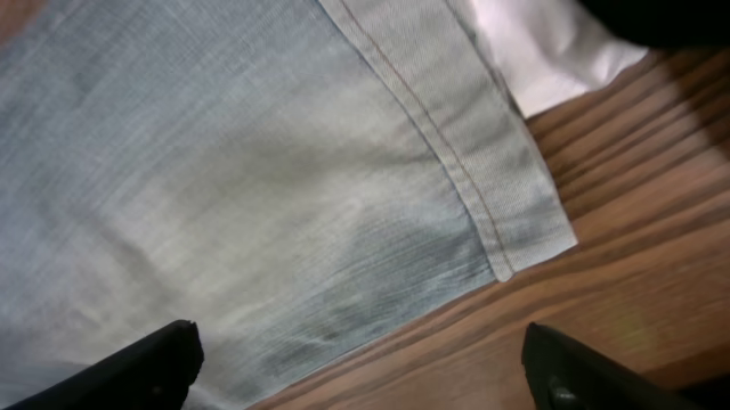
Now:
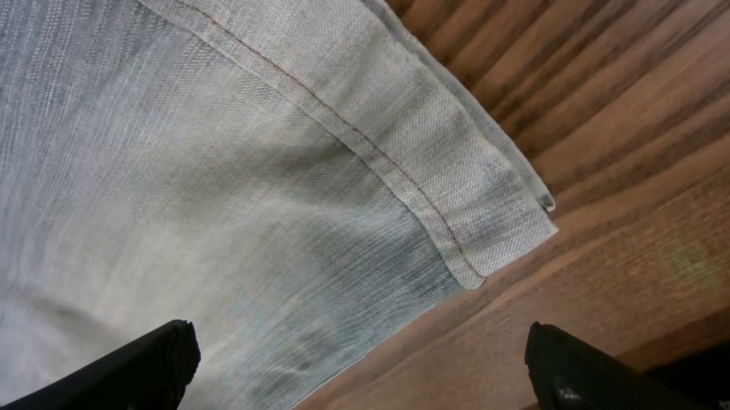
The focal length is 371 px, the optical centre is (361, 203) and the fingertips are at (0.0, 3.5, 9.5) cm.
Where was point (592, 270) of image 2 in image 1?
[567, 322]
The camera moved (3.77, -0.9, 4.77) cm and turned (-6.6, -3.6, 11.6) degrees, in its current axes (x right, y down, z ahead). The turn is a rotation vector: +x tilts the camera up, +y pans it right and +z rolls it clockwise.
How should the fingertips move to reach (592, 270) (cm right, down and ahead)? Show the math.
Same point in image 1: (567, 322)
Lens distortion: small
With the camera's turn undone = (567, 322) rotated by (6.6, 3.6, -11.6) degrees = (609, 234)
Shift in y = 234 − 270 = -36 px
Pixels from centre = 234 − 203 = 31 px
Depth = (focal length × move down − pixels from centre × move ahead) ÷ shift = (371 × (-0.9) − 31 × 4.77) ÷ (-36) = (-333.9 − 147.87) ÷ (-36) = -481.77 ÷ (-36) = 13.4 cm
Right of the camera = (x − centre x) × depth ÷ focal length = (592 − 361) × 13.4 ÷ 371 = 8.3 cm
Down from the camera = (y − centre y) × depth ÷ focal length = (270 − 203) × 13.4 ÷ 371 = 2.4 cm
Offset = (right, down, depth) − fingertips = (8.3, 2.4, 13.4) − (0.0, 3.5, 9.5) = (8.3, -1.1, 3.9) cm
Between the fingers? no
